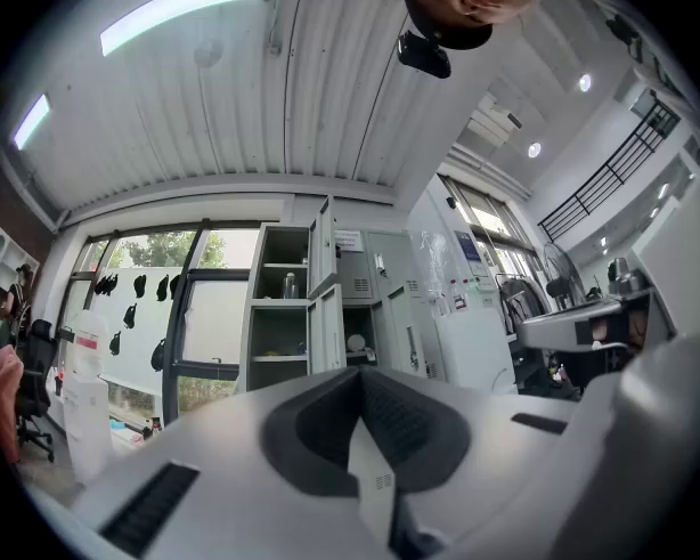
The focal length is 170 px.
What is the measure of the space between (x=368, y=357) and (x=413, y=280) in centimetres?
48.4

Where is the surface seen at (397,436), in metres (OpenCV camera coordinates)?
(0.022, 0.074, 0.062)

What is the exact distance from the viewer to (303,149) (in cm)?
141.2

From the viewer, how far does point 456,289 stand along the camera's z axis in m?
0.977

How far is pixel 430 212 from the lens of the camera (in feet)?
6.831

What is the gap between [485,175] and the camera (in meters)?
3.596

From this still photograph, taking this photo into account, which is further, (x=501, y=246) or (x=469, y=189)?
(x=469, y=189)

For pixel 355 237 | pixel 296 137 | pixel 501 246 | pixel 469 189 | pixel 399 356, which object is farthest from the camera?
pixel 469 189

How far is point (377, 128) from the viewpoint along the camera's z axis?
1.267 meters

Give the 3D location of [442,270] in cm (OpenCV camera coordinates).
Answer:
(63.5, -6.5, 108.7)

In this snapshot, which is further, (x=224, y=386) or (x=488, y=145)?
(x=488, y=145)

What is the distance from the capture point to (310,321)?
2.311 ft

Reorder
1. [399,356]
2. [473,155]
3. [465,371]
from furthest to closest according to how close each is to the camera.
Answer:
1. [473,155]
2. [465,371]
3. [399,356]

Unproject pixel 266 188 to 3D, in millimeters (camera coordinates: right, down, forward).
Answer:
(-848, -923, 1537)

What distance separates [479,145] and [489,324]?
4727 mm

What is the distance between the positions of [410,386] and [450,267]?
127.3 cm

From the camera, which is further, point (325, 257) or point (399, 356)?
point (325, 257)

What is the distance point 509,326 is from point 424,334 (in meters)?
1.763

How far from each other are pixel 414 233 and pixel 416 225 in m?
0.787

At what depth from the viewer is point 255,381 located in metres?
0.630

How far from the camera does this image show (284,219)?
4.815 ft

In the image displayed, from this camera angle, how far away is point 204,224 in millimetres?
1544

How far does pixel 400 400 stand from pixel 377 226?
177.0cm
